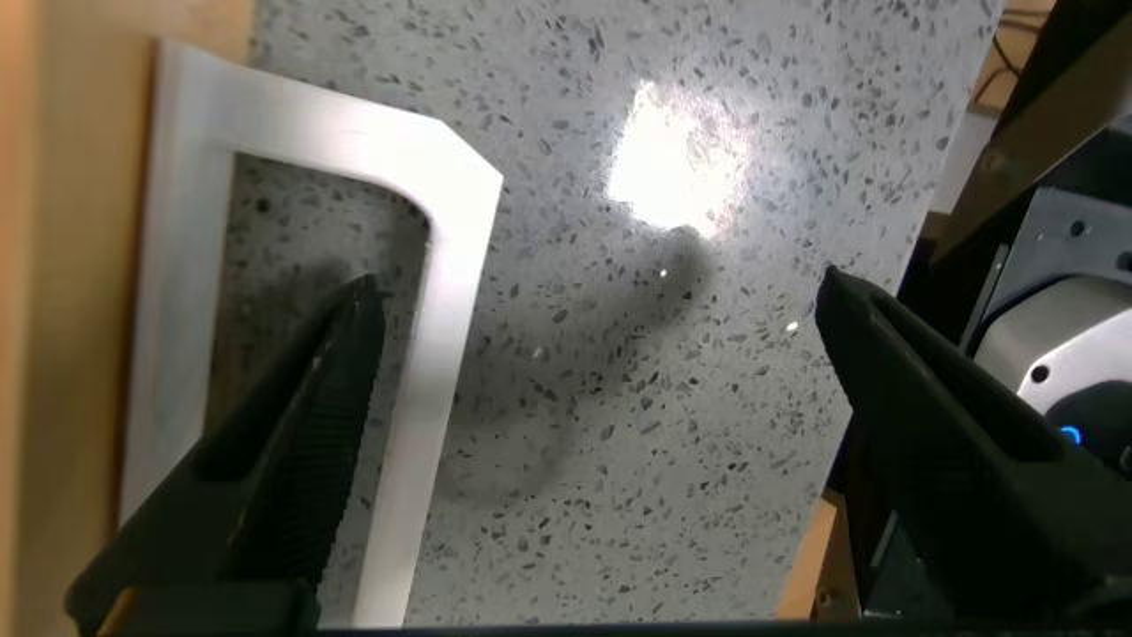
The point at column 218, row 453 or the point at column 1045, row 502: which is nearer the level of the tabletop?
The point at column 218, row 453.
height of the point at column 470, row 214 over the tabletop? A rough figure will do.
0.03 m.
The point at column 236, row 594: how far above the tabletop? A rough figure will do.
0.09 m.
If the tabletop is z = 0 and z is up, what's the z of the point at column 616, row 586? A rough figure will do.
0.00 m.
